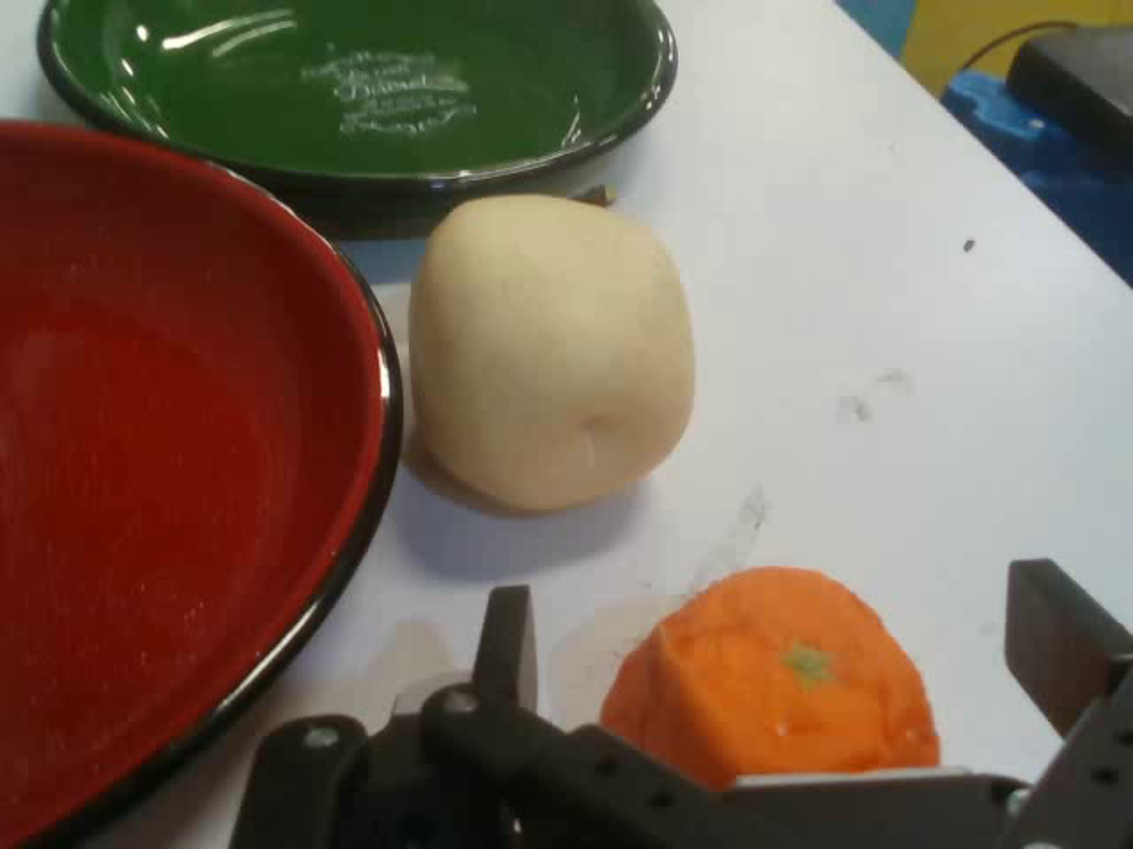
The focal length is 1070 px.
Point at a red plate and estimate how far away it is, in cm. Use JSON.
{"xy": [158, 462], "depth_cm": 26.7}
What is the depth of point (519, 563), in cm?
26.0
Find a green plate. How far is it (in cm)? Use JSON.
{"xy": [353, 87], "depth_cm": 41.3}
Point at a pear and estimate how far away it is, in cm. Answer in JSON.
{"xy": [551, 349], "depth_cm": 23.1}
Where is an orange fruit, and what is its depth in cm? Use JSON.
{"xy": [779, 690], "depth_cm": 18.6}
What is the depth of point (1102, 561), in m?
0.280
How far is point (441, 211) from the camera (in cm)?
33.3
